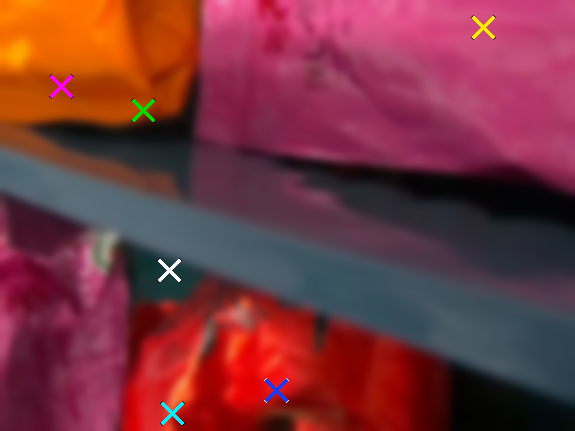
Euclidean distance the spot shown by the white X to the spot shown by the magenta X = 6.4 centimetres
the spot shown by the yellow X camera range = 6.8 centimetres
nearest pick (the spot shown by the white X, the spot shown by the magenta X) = the spot shown by the magenta X
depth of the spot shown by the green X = 11.0 centimetres
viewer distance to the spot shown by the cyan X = 10.6 centimetres
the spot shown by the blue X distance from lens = 9.4 centimetres
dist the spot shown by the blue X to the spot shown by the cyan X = 2.6 centimetres
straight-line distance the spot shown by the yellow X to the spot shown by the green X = 7.5 centimetres
